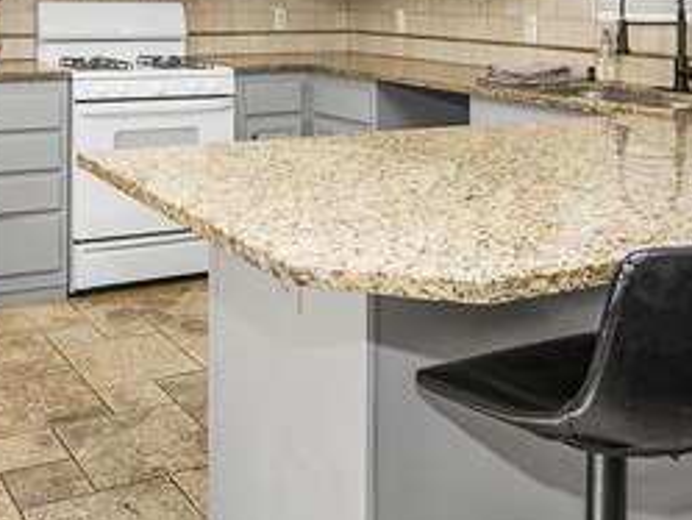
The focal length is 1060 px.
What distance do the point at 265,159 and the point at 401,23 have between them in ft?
11.7

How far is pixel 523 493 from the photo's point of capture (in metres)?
1.98

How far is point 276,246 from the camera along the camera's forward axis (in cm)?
150

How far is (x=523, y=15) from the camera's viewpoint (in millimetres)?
4846

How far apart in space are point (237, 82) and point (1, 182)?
1274mm

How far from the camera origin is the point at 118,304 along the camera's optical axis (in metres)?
4.52

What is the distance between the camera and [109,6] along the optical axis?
5050mm

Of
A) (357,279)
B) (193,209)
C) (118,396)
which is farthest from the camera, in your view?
(118,396)

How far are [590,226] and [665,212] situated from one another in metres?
0.22

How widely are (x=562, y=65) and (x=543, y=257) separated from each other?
122 inches

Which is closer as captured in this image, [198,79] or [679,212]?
[679,212]

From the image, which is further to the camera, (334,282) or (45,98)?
(45,98)

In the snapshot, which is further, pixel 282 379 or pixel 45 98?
pixel 45 98

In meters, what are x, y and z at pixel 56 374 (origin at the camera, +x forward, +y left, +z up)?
(3.67, 1.00, -0.39)

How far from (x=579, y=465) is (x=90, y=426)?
169cm

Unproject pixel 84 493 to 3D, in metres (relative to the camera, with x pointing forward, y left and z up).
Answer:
(2.83, 0.69, -0.61)

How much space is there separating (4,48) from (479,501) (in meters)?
3.72

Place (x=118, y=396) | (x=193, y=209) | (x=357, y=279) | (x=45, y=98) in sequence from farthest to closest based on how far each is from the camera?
(x=45, y=98), (x=118, y=396), (x=193, y=209), (x=357, y=279)

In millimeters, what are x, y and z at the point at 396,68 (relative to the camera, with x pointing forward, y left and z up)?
(5137, -240, 932)

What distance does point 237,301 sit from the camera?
213 cm

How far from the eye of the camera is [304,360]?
1900 mm

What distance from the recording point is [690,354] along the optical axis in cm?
146

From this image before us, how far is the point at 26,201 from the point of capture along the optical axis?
4343 millimetres
